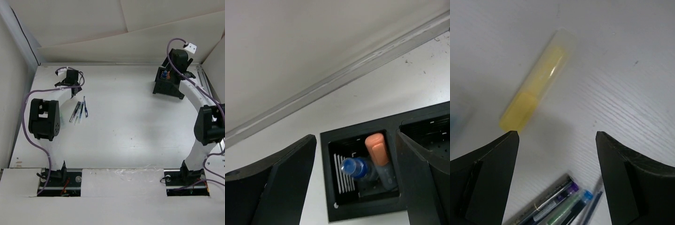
The arm's lateral step to align the jaws with the organiser @ (365, 211) is 9 mm to the right.
